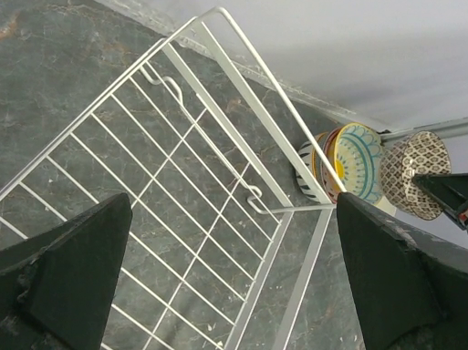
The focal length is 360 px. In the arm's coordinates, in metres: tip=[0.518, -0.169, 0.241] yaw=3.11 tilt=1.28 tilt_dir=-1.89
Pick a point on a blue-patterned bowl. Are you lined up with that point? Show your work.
Blue-patterned bowl: at (358, 155)
Where the gripper would land if lowered vertically: (53, 231)
Gap right in the image ≈ 0.403 m
Gap up in the image ≈ 0.132 m
Image right, in the arm's axes = (cos(yaw), sin(yaw)) = (cos(3.11), sin(3.11)) = (-1.000, 0.032)
Image up, in the arm's axes = (-sin(yaw), cos(yaw)) = (-0.032, -1.000)
Move = gap right × image right + gap up × image up = 0.403 × (-1.000, 0.032) + 0.132 × (-0.032, -1.000) = (-0.407, -0.119) m
Target = tip + move = (0.518, -0.169) + (-0.407, -0.119) = (0.111, -0.288) m
Length of the move = √((-0.407)² + (-0.119)²) = 0.424 m
Lined up (within 0.02 m)? 0.424 ≥ 0.02, so no
